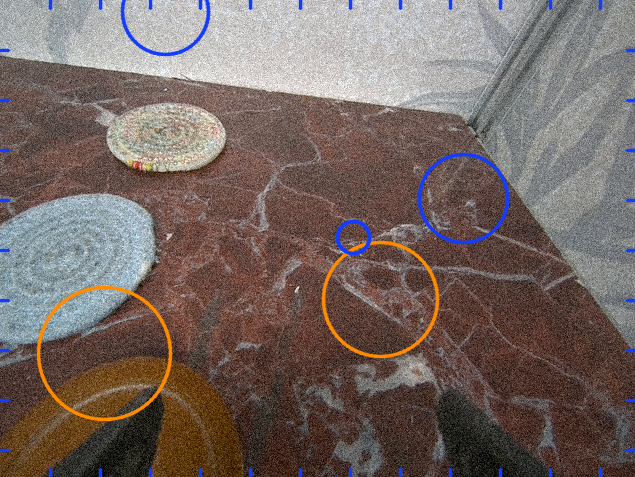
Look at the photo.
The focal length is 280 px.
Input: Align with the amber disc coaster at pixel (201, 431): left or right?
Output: Left, no doubt.
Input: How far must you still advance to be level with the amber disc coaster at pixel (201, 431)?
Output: About 20 millimetres, forward only.
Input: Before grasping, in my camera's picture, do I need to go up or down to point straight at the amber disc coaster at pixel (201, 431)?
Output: Down, toward the amber disc coaster at pixel (201, 431).
